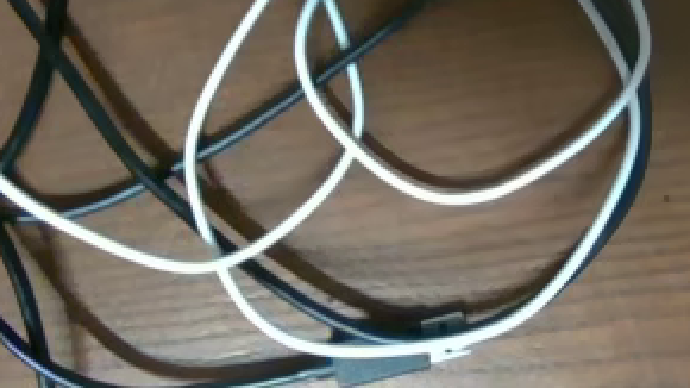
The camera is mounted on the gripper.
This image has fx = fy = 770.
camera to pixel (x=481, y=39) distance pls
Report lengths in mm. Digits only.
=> 220
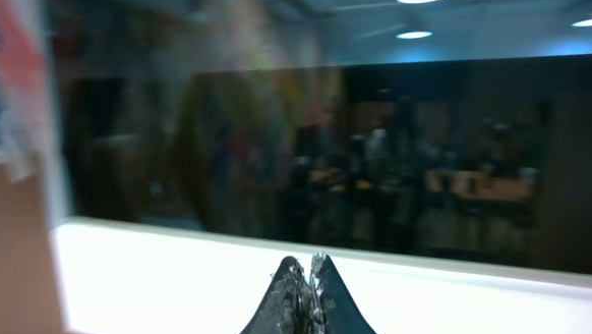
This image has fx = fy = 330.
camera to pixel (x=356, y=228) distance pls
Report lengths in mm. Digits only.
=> 818
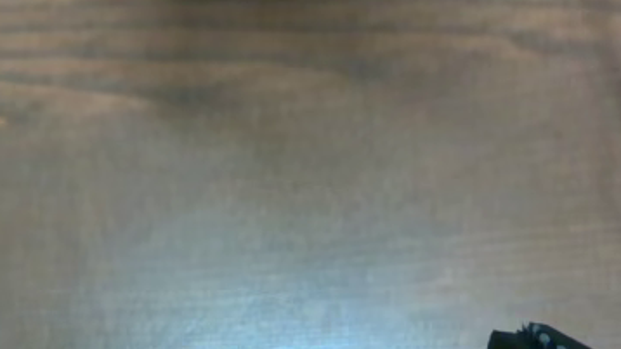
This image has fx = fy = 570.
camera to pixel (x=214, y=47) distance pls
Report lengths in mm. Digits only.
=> 260
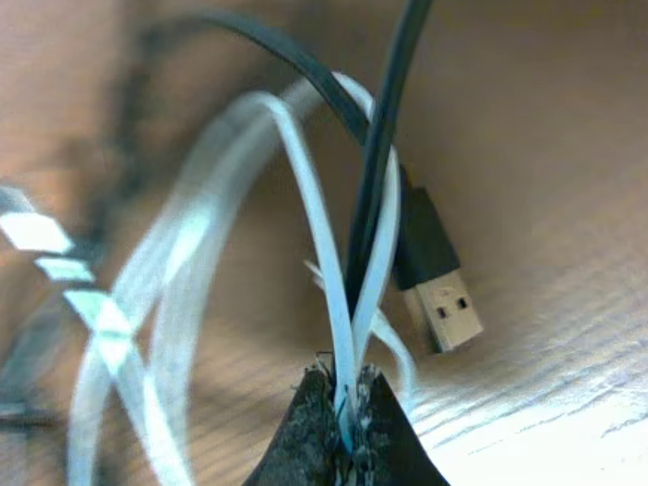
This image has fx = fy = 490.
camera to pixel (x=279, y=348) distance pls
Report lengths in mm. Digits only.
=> 156
